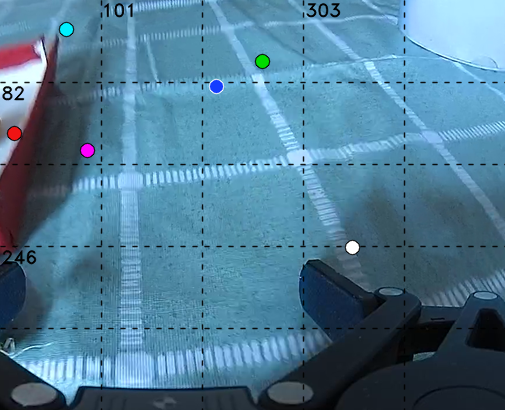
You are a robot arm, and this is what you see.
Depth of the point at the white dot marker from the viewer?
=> 18.8 centimeters
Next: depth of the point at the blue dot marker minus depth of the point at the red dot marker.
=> 4.8 centimeters
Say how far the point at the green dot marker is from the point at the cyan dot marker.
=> 22.8 centimeters
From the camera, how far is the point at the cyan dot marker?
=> 40.4 centimeters
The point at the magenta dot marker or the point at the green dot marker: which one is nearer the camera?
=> the point at the magenta dot marker
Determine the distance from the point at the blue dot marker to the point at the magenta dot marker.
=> 10.5 centimeters
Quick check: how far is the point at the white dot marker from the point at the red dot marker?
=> 21.5 centimeters
